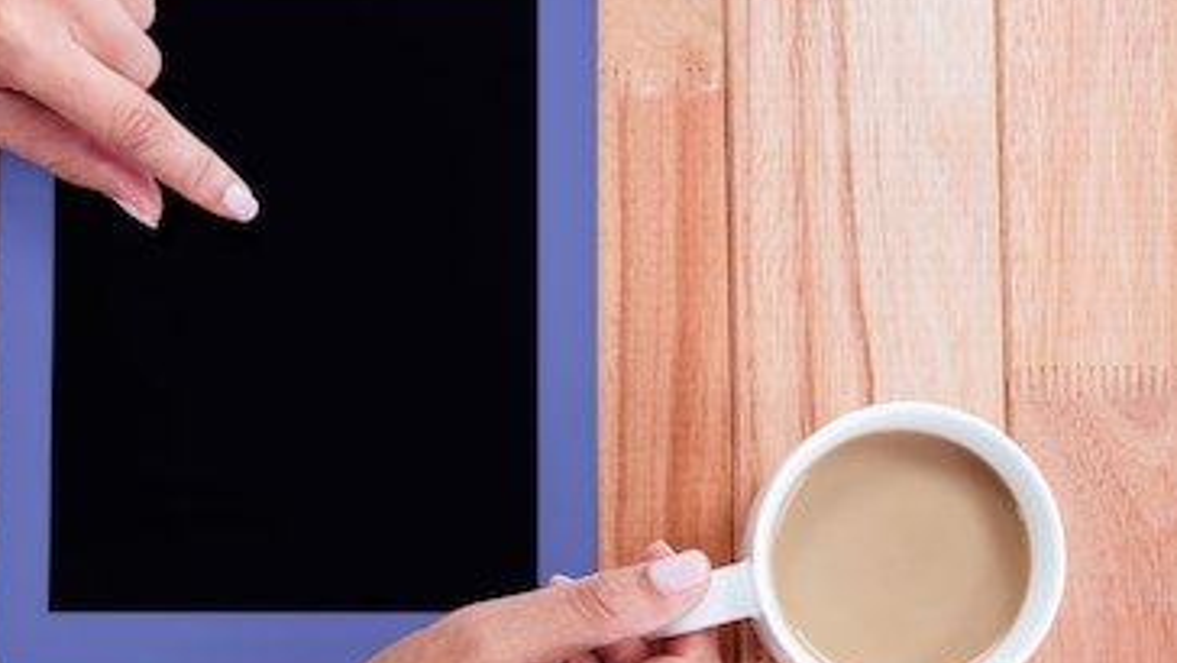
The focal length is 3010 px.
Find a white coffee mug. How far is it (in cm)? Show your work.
Pixel: (897, 561)
Edges: (667, 629), (1058, 519)
Size in pixels = √((1058 - 667)² + (629 - 519)²) = 406 px
Physical size ≈ 12.0 cm
Distance = focal length × physical size / size in pixels = 3010 × 12.0 / 406 = 89.0 cm
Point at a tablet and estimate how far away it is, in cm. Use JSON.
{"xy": [315, 315], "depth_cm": 93.2}
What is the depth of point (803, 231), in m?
0.94
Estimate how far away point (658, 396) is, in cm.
94.2
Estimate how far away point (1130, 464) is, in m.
0.94
